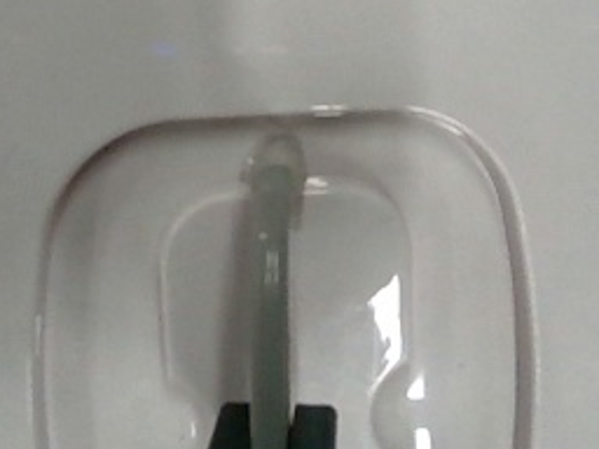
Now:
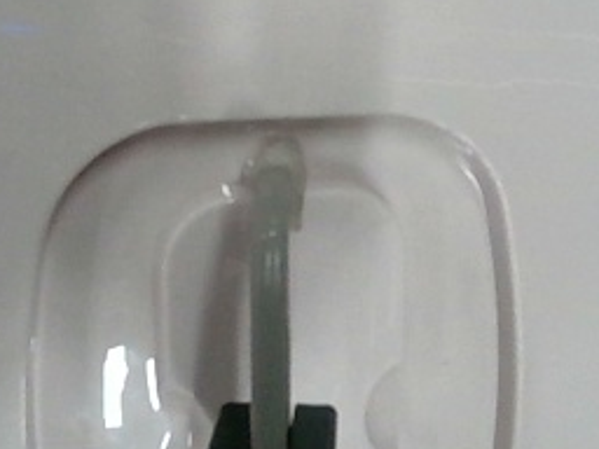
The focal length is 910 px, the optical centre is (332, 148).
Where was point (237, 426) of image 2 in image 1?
on the gripper
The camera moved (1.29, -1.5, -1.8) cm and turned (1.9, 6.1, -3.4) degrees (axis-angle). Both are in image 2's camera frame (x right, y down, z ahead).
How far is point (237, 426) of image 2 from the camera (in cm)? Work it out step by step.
In image 1: it moves with the camera, so can't triangulate
Estimated depth ≈ 15.2 cm
